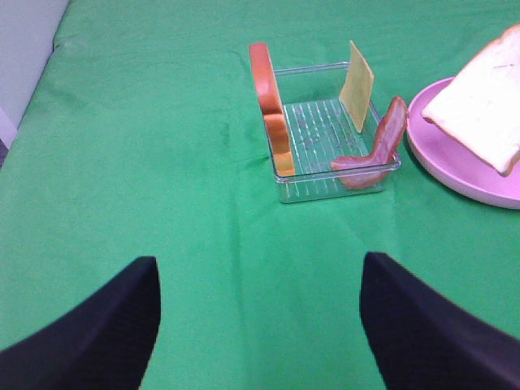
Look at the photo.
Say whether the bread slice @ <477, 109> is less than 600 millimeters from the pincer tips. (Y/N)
Y.
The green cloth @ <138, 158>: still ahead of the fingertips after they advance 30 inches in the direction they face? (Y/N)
N.
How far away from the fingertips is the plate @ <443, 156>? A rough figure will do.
42 centimeters.
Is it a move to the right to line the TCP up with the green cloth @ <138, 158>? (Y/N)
N.
